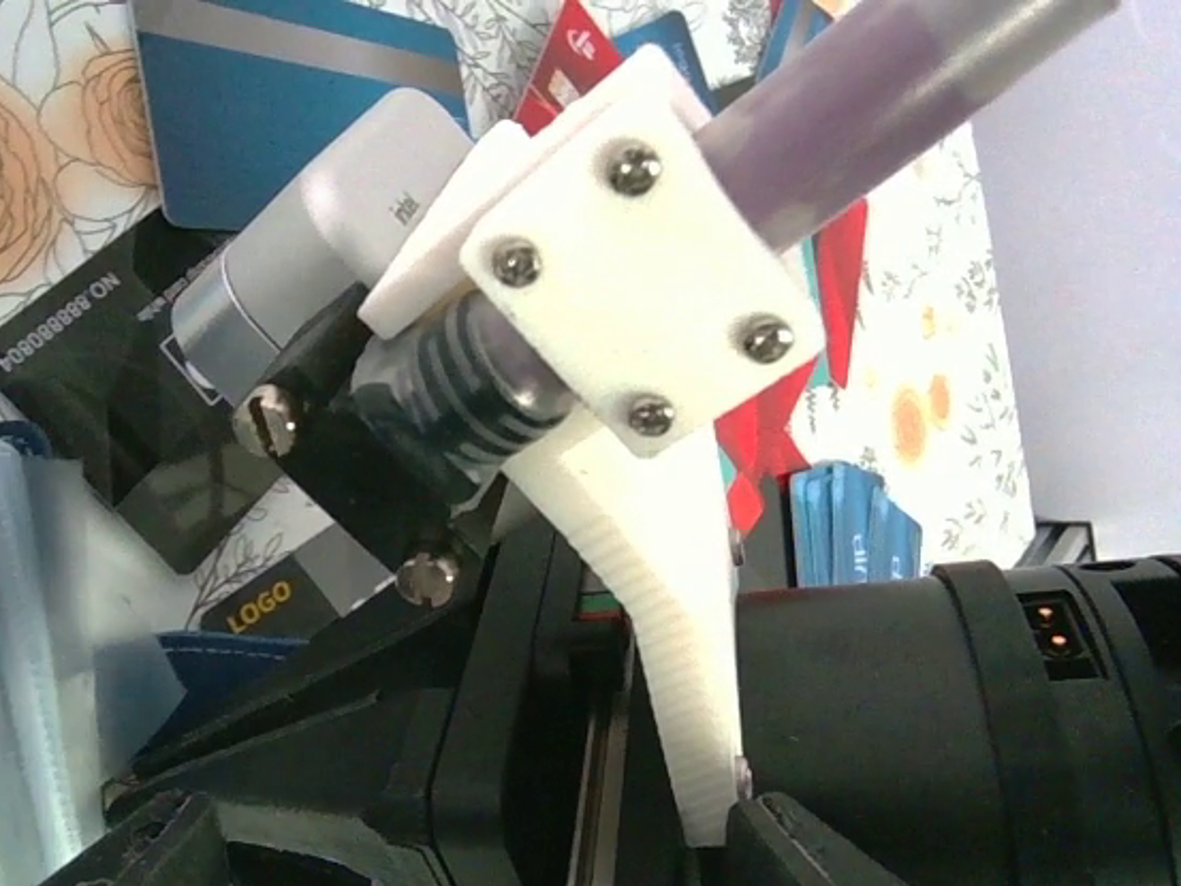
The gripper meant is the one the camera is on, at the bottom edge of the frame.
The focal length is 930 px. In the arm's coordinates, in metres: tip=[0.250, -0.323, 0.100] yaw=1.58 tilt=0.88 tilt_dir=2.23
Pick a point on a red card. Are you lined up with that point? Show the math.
Red card: at (577, 62)
Spot straight below the gripper: (395, 818)
Offset right in the image ≈ 0.124 m
Offset up in the image ≈ 0.163 m
Image right, in the arm's axes = (cos(yaw), sin(yaw)) = (cos(1.58), sin(1.58)) = (-0.009, 1.000)
Image up, in the arm's axes = (-sin(yaw), cos(yaw)) = (-1.000, -0.009)
Move = offset right × image right + offset up × image up = 0.124 × (-0.009, 1.000) + 0.163 × (-1.000, -0.009) = (-0.164, 0.123) m
Target = tip + move = (0.250, -0.323) + (-0.164, 0.123) = (0.086, -0.200) m
Distance to move = √((-0.164)² + 0.123²) = 0.205 m
Lined up (within 0.02 m)? 0.205 ≥ 0.02, so no
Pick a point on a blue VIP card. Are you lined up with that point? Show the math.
Blue VIP card: at (263, 69)
Spot straight below the gripper: (395, 818)
Offset right in the image ≈ 0.030 m, after correcting for the viewing angle (in raw pixels, the point is left of the landing spot)
Offset up in the image ≈ 0.131 m
Image right, in the arm's axes = (cos(yaw), sin(yaw)) = (cos(1.58), sin(1.58)) = (-0.009, 1.000)
Image up, in the arm's axes = (-sin(yaw), cos(yaw)) = (-1.000, -0.009)
Move = offset right × image right + offset up × image up = 0.030 × (-0.009, 1.000) + 0.131 × (-1.000, -0.009) = (-0.131, 0.029) m
Target = tip + move = (0.250, -0.323) + (-0.131, 0.029) = (0.119, -0.294) m
Distance to move = √((-0.131)² + 0.029²) = 0.134 m
Lined up (within 0.02 m)? 0.134 ≥ 0.02, so no
